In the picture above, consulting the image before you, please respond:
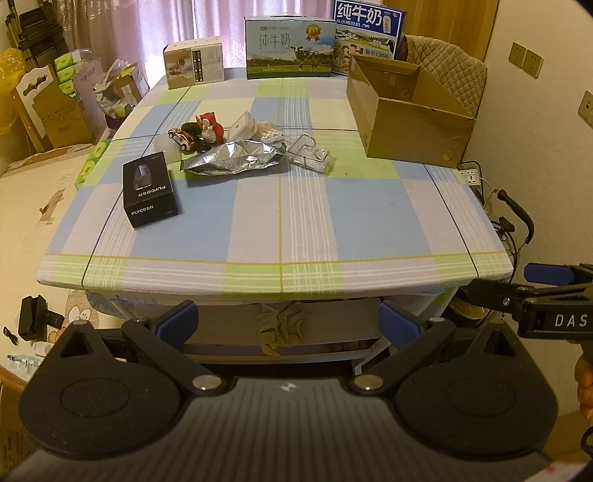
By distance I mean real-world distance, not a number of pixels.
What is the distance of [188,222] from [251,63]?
599 millimetres

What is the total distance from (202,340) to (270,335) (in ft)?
0.605

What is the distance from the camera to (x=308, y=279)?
338 mm

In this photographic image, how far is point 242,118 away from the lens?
1.655 ft

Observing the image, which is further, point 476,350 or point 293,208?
point 293,208

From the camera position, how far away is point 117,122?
109.1 cm

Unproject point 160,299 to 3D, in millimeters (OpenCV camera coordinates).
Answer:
(-170, 85, 334)

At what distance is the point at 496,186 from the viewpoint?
2.817ft

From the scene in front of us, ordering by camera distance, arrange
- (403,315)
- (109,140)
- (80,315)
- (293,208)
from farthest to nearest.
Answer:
(109,140) → (80,315) → (293,208) → (403,315)

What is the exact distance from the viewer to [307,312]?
72.0 cm

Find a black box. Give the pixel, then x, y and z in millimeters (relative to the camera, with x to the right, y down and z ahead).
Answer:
[151,189], at (-204, -69, 371)

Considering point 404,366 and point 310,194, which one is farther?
point 310,194

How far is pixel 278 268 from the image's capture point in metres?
0.347

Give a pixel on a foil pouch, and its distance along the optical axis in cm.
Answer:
(233, 159), 44.6 cm

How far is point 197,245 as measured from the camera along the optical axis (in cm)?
36.5

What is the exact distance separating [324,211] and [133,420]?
0.390 meters

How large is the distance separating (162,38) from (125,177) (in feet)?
5.086

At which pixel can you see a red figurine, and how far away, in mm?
(211, 125), 483 mm

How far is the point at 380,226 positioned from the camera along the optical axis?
397 mm

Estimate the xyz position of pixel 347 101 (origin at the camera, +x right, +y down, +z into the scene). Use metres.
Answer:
(0.159, -0.362, 0.676)
